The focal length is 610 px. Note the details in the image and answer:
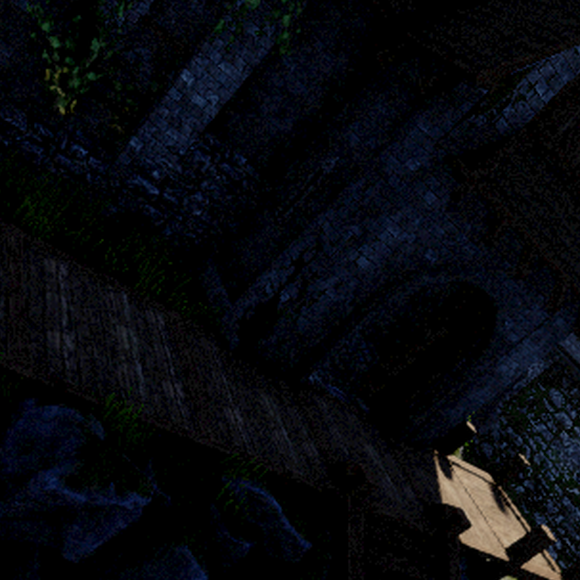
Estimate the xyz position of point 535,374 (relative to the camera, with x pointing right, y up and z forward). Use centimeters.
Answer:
(1444, -509, 3823)

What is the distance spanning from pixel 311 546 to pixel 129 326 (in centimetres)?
398

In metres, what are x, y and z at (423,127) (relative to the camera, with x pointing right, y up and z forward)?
(2.08, 2.58, 10.08)

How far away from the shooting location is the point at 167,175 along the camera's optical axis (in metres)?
11.5

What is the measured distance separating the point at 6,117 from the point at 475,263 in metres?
8.61

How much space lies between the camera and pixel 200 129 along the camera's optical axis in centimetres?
1121

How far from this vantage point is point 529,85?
9601 millimetres

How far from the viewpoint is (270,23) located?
1043 centimetres

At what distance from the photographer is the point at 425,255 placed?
11072 millimetres

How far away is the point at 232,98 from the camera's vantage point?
1130cm

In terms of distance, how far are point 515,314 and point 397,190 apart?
4.60 metres

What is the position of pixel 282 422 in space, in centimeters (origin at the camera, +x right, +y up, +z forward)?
(-17, -223, 1031)

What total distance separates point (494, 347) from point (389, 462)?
10.4 ft

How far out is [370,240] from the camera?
408 inches

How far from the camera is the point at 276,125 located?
11923mm

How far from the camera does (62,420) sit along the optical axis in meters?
6.03
